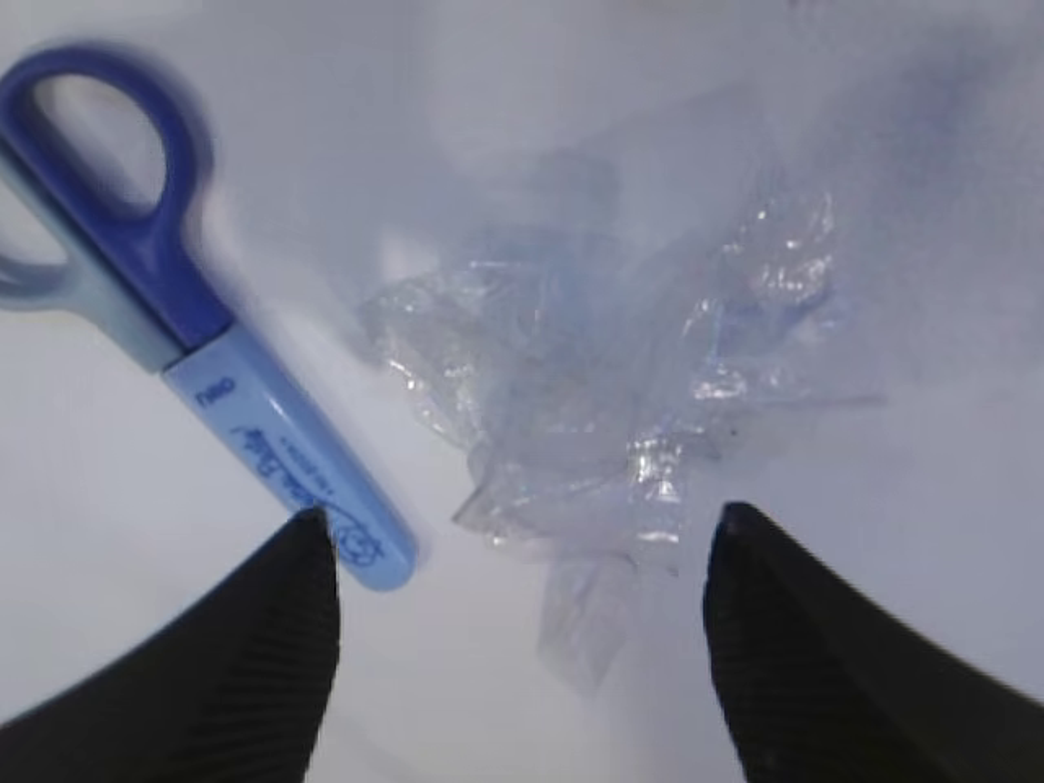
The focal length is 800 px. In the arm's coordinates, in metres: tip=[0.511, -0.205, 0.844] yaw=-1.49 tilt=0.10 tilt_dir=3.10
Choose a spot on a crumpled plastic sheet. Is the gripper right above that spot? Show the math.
Crumpled plastic sheet: pixel (604, 442)
Going straight down, the gripper lands at: (516, 363)
Gap right in the picture: about 0.020 m
Gap up in the picture: about -0.019 m
Picture right, in the arm's axes = (cos(yaw), sin(yaw)) = (cos(-1.49), sin(-1.49)) = (0.081, -0.997)
Picture up, in the arm's axes = (-sin(yaw), cos(yaw)) = (0.997, 0.081)
Move = gap right * picture right + gap up * picture up = 0.020 * (0.081, -0.997) + (-0.019) * (0.997, 0.081) = (-0.017, -0.021) m
New position = tip + move = (0.511, -0.205) + (-0.017, -0.021) = (0.494, -0.226) m
Length of the move = sqrt((-0.017)^2 + (-0.021)^2) = 0.027 m
Lined up (within 0.02 m)? 0.027 >= 0.02, so no
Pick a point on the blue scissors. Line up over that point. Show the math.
Blue scissors: pixel (198, 361)
Going straight down, the gripper lands at: (516, 363)
Gap right in the picture: about -0.061 m
Gap up in the picture: about 0.005 m
Picture right, in the arm's axes = (cos(yaw), sin(yaw)) = (cos(-1.49), sin(-1.49)) = (0.081, -0.997)
Picture up, in the arm's axes = (-sin(yaw), cos(yaw)) = (0.997, 0.081)
Move = gap right * picture right + gap up * picture up = -0.061 * (0.081, -0.997) + 0.005 * (0.997, 0.081) = (0.000, 0.061) m
New position = tip + move = (0.511, -0.205) + (0.000, 0.061) = (0.511, -0.144) m
Length of the move = sqrt(0.000^2 + 0.061^2) = 0.061 m
Lined up already (within 0.02 m)? 0.061 >= 0.02, so no
